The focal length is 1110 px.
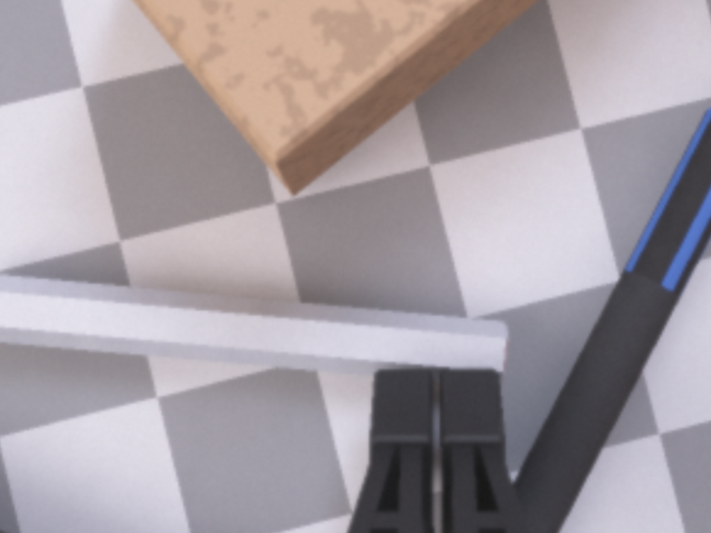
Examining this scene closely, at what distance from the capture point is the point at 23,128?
0.501ft

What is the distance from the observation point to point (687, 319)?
0.497 ft

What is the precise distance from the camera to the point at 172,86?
15.3cm

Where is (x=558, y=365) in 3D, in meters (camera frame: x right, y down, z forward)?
(0.028, 0.014, 0.151)

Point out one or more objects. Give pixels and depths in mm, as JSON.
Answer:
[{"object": "pen", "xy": [626, 328], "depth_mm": 143}]

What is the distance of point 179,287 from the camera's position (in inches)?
5.98

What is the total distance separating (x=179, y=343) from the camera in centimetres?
14.4

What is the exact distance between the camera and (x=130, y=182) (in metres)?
0.152

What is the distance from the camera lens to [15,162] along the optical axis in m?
0.153

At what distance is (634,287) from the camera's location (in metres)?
0.144
